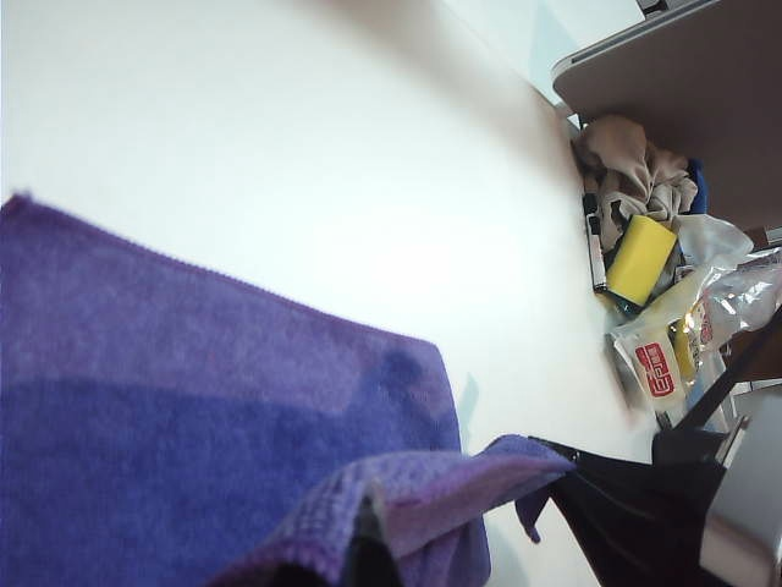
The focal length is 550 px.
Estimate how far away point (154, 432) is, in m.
0.215
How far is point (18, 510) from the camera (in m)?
0.175
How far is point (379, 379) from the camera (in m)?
0.329
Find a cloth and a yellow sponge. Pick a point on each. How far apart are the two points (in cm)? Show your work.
Cloth: pixel (633, 177), depth: about 72.3 cm
Yellow sponge: pixel (648, 243), depth: about 70.3 cm
Gap across the image: about 8.8 cm
Depth gap = 72.3 - 70.3 = 2.0 cm
Distance = sqrt(gap across the image^2 + depth gap^2) = sqrt(8.8^2 + 2.0^2) = 9.0 cm
